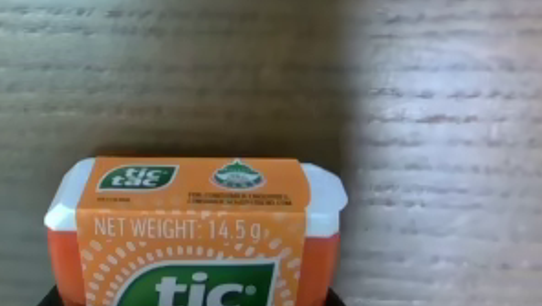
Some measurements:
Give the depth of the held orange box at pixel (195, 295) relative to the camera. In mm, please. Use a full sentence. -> The photo places the held orange box at pixel (195, 295) at a depth of 79 mm.
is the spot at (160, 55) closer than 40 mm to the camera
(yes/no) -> No.
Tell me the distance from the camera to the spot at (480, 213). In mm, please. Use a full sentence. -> The distance between the camera and the spot at (480, 213) comes out to 101 mm.
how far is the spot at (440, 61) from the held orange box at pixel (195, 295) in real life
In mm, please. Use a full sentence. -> Going straight from the held orange box at pixel (195, 295) to the spot at (440, 61) covers 49 mm.
